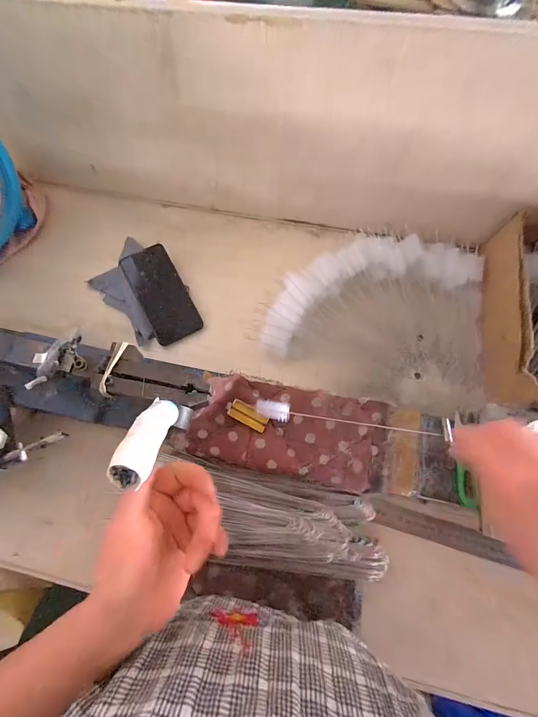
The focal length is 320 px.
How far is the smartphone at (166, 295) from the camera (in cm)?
51.5
